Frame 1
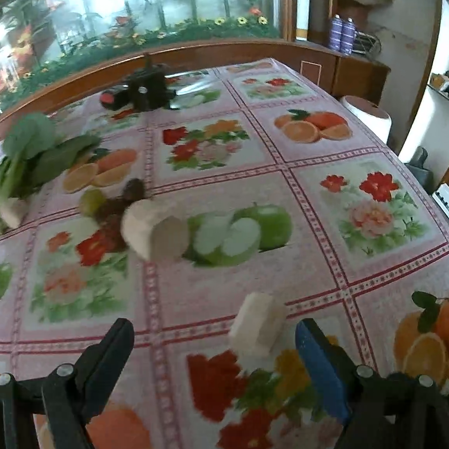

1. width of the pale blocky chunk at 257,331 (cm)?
About 2.4 centimetres
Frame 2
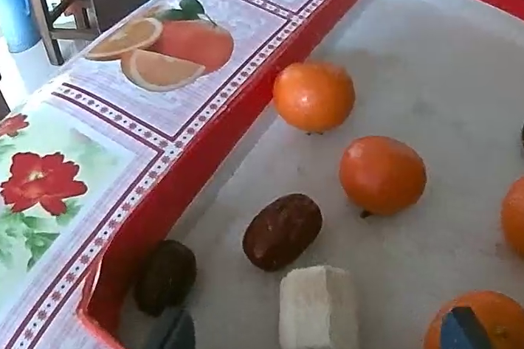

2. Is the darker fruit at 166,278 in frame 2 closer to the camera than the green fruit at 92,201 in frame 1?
Yes
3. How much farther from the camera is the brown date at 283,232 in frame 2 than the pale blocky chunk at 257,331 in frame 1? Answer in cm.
4.5 centimetres
